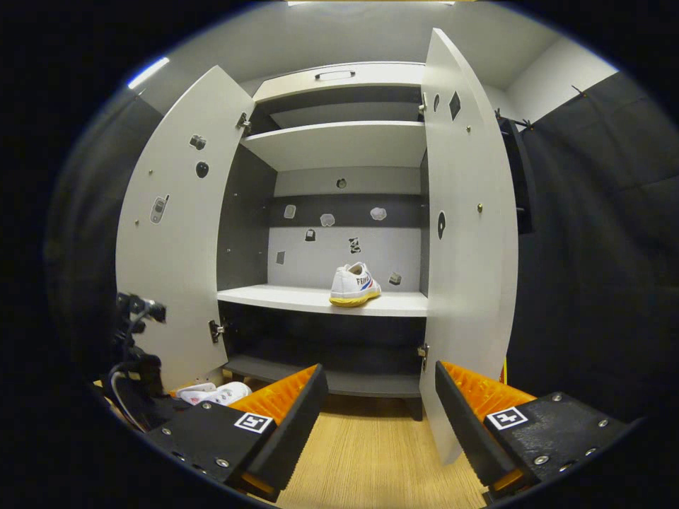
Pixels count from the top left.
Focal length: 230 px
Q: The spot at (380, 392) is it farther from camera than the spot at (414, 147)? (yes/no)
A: No
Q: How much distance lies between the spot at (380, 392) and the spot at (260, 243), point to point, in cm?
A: Approximately 56.3 cm
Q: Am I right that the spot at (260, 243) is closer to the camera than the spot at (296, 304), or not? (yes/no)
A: No
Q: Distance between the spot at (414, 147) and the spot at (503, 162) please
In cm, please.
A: Approximately 43.6 cm
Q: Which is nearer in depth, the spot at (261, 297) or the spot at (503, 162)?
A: The spot at (503, 162)
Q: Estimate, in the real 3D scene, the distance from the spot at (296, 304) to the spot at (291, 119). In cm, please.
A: Approximately 63.4 cm
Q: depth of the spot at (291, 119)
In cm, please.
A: Approximately 59.9 cm
